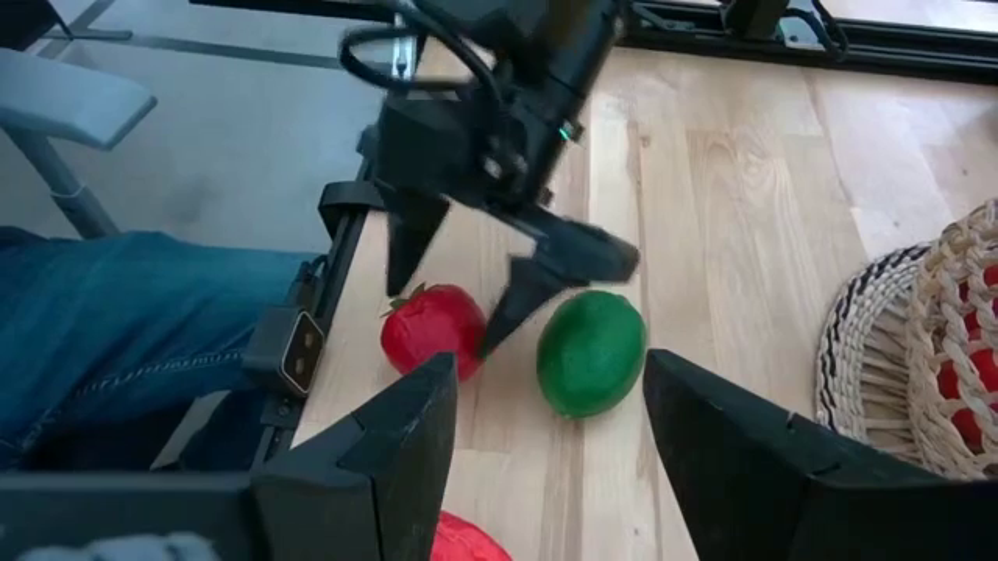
If the picture were mirrored vertically, on which side of the bumpy green lime at 590,348 would the red fruit at 434,324 show up, right or left?
=> left
From which side of the photo should a sideways-moving cover start so that the red fruit at 434,324 stays visible longer than the bumpy green lime at 590,348, left or right?
=> right
To centre the basket at 920,281, which direction would be productive to pan, left or right?
=> right
